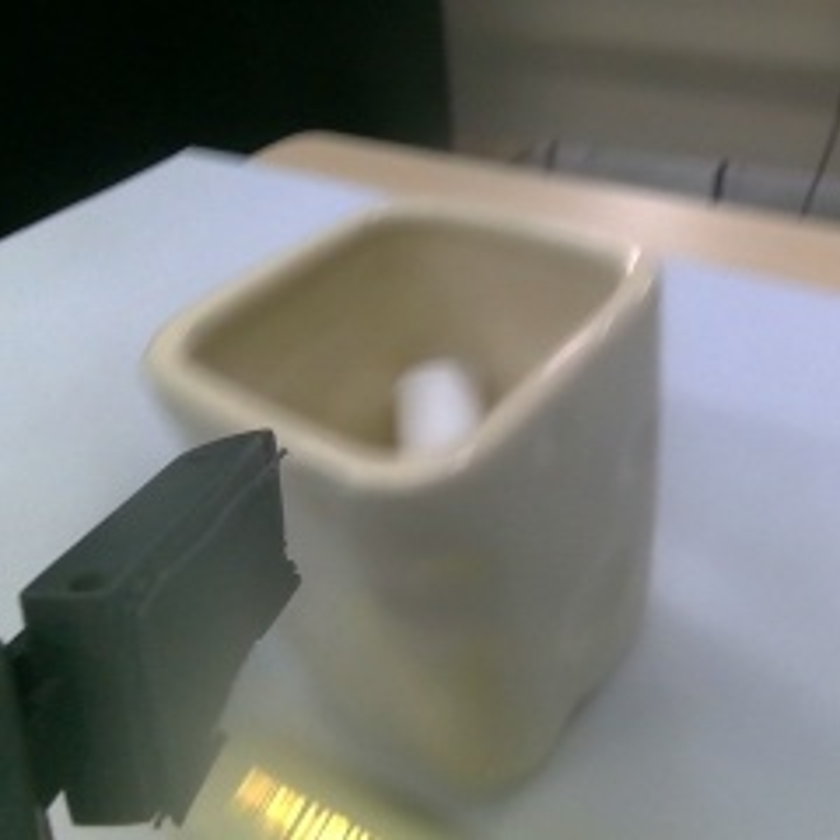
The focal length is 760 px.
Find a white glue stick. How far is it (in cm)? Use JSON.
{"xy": [439, 400], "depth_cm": 19.0}
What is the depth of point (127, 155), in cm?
88.9
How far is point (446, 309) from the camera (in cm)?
19.1
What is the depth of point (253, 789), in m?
0.17
